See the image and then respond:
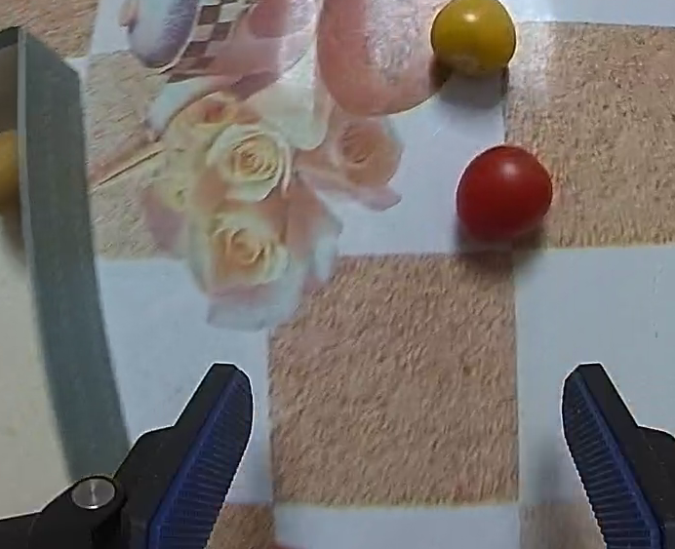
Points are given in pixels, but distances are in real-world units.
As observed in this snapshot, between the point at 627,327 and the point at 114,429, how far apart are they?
0.140 metres

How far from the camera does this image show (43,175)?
0.466ft

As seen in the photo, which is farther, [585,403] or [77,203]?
[77,203]

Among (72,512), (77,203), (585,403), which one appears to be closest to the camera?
(72,512)

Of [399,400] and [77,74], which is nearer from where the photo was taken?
[399,400]

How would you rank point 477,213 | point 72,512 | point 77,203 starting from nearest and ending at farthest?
point 72,512 < point 477,213 < point 77,203

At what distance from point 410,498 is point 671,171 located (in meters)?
0.113

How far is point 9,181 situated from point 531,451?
15.4 centimetres

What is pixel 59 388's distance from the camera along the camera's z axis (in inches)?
5.20

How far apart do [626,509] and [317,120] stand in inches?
4.88

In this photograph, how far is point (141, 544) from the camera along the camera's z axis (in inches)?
2.95

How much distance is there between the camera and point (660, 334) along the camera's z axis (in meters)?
0.141

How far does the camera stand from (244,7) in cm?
16.8

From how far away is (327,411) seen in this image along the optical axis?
0.502ft

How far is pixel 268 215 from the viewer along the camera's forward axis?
16.0 centimetres

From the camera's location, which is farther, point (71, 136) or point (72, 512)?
point (71, 136)

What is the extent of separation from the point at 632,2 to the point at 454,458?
0.141 m

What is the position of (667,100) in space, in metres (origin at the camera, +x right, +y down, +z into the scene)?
(0.093, -0.048, 0.146)

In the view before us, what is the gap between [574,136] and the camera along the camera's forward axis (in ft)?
0.491

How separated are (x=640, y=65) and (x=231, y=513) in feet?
0.557

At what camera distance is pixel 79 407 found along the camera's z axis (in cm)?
13.9

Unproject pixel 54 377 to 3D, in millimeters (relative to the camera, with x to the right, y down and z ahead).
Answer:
(-67, 25, 130)

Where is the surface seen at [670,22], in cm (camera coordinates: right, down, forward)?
(9.9, -7.4, 14.8)
